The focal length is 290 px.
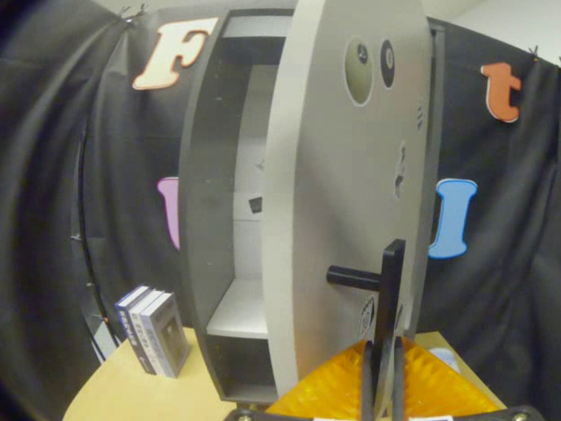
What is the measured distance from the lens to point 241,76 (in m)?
0.609

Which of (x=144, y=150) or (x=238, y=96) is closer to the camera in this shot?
(x=238, y=96)

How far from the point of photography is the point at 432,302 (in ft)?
3.435

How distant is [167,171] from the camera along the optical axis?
35.83 inches

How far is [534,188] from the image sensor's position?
847 mm

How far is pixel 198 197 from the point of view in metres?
0.483

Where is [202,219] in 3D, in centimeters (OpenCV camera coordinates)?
(-13.9, 1.6, 50.7)

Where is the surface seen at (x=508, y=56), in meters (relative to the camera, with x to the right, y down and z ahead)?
(0.846, -0.785, 0.789)

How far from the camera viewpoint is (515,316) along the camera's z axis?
941 millimetres

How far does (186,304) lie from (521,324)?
1423 millimetres

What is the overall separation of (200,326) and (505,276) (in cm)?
120.3

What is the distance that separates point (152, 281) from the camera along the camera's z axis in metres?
0.941

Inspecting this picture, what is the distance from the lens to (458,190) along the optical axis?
945 mm

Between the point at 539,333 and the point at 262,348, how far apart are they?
3.755 ft

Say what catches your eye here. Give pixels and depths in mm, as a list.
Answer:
- tall grey cabinet [206,188]: 524 mm

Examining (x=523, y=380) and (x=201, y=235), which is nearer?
(x=201, y=235)

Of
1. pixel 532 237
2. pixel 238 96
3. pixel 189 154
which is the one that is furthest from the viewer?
pixel 532 237

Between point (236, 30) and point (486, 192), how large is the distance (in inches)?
41.55
